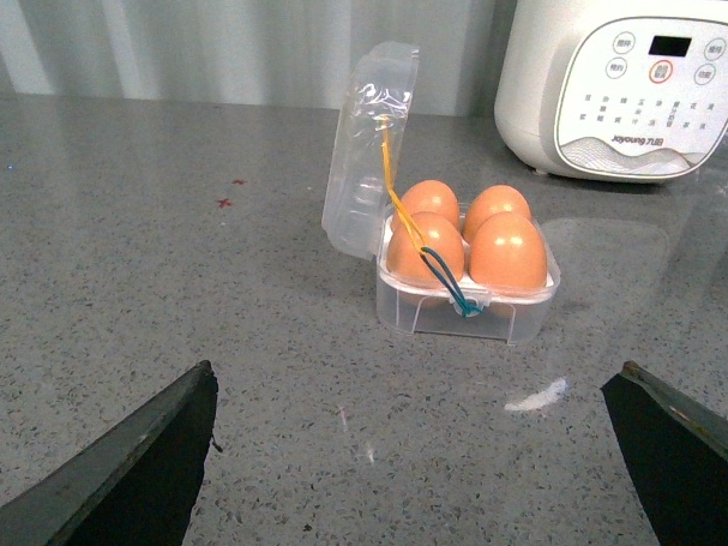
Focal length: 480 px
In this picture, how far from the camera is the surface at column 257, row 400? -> 8.7 inches
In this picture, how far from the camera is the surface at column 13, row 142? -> 20.3 inches
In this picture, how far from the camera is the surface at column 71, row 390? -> 8.7 inches
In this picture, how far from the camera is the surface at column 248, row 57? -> 26.1 inches
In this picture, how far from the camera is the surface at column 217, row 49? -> 25.9 inches
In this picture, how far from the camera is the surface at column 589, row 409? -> 8.8 inches
